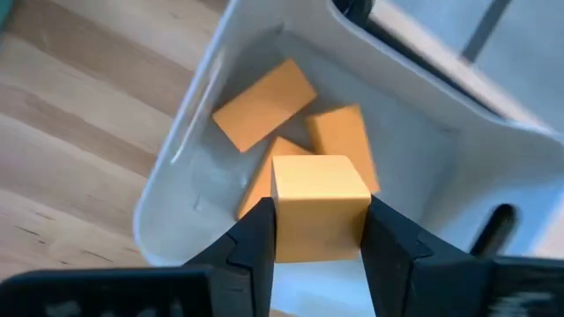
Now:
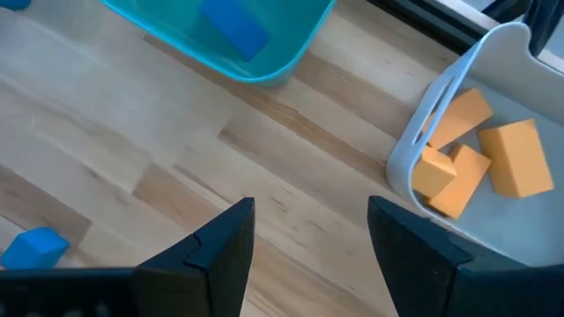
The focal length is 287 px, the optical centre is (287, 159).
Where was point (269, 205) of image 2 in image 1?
[17, 238]
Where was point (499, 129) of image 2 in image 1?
[316, 119]
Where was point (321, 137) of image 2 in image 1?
[81, 134]
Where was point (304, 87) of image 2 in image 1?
[35, 54]
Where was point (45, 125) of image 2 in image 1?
out of view
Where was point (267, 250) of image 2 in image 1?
hidden
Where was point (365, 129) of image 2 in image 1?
[149, 117]
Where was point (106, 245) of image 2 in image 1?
out of view
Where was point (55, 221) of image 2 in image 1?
out of view
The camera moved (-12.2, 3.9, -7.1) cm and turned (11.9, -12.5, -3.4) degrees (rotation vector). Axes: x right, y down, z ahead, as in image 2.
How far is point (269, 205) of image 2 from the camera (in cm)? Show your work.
Match in image 1: (17, 238)
Lens distortion: small
Without the rotation = (17, 238) rotated by (-11.9, 12.5, 3.4) degrees = (98, 274)
Parallax in x = 98 − 269 = -171 px
Pixels from centre = 98 − 287 = -189 px
Depth = (focal length × move right − pixels from centre × move ahead) / parallax = (287 × (-12.2) − (-189) × (-7.1)) / (-171) = (-3501.4 − 1341.9) / (-171) = -4843.3 / (-171) = 28.3 cm
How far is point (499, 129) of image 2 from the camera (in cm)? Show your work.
Match in image 1: (316, 119)
Lens distortion: small
Without the rotation = (316, 119) rotated by (-11.9, 12.5, 3.4) degrees = (382, 182)
Parallax in x = 382 − 499 = -117 px
Pixels from centre = 382 − 287 = 95 px
Depth = (focal length × move right − pixels from centre × move ahead) / parallax = (287 × (-12.2) − 95 × (-7.1)) / (-117) = (-3501.4 − (-674.5)) / (-117) = -2826.9 / (-117) = 24.2 cm
